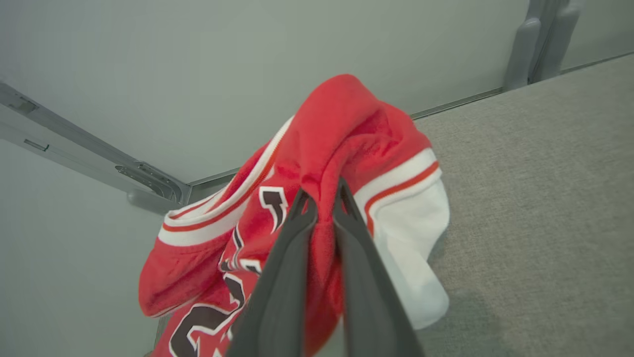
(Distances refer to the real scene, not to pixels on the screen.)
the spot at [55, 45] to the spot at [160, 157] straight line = 338 mm
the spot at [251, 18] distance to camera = 384 mm
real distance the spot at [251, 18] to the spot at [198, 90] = 197 mm
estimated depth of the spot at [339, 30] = 407 mm
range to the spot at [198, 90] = 498 mm
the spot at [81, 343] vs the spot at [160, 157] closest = the spot at [81, 343]
